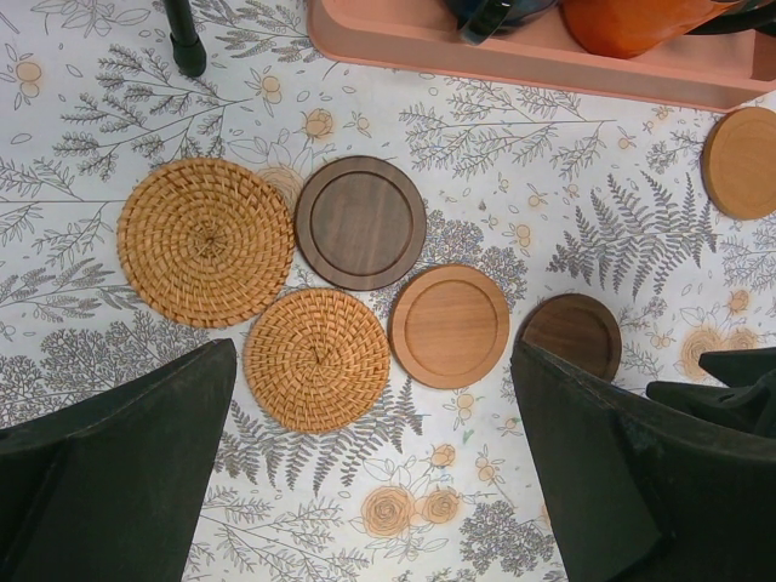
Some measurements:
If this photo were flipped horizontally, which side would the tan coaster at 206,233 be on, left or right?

right

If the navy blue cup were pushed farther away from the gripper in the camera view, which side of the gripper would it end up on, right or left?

right

